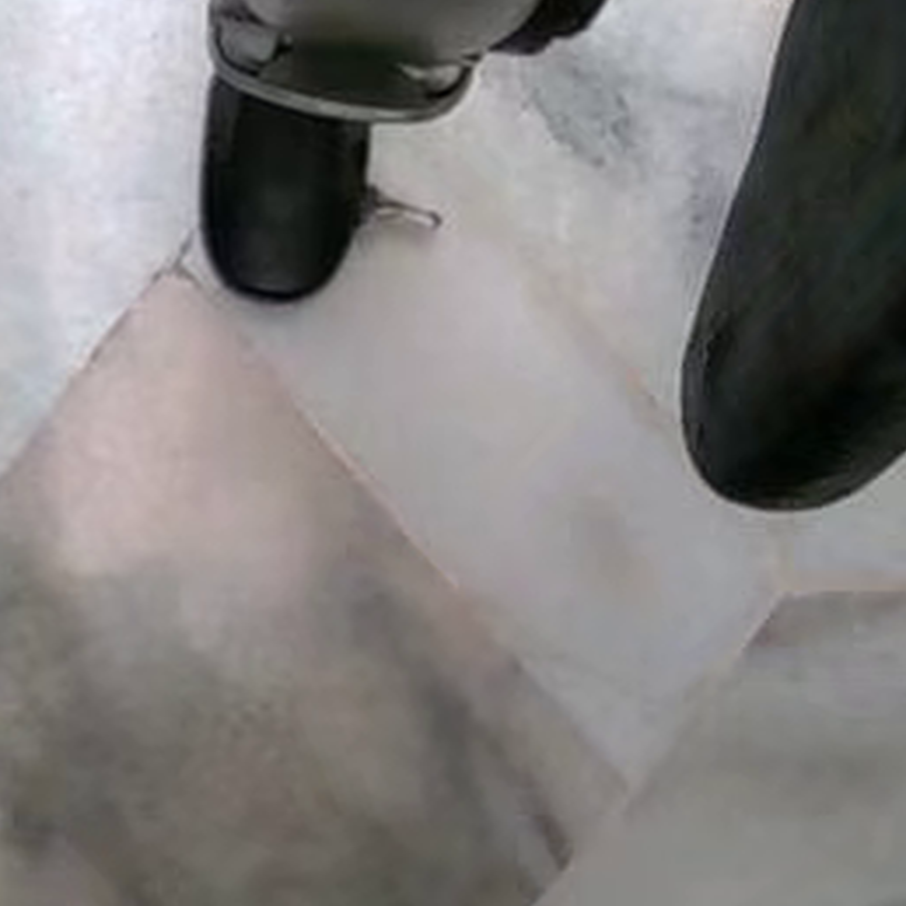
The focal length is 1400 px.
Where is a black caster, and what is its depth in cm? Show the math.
Pixel: (285, 169)
Endpoints: (200, 187), (364, 200)
Apparent span = sqrt((364 - 200)^2 + (200 - 187)^2) = 165 px
True span: about 6.7 cm
Distance from the camera = focal length * true span / apparent span = 1400 * 6.7 / 165 = 56.8 cm
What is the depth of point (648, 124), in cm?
62.0
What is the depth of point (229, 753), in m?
0.627
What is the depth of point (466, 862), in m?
0.632
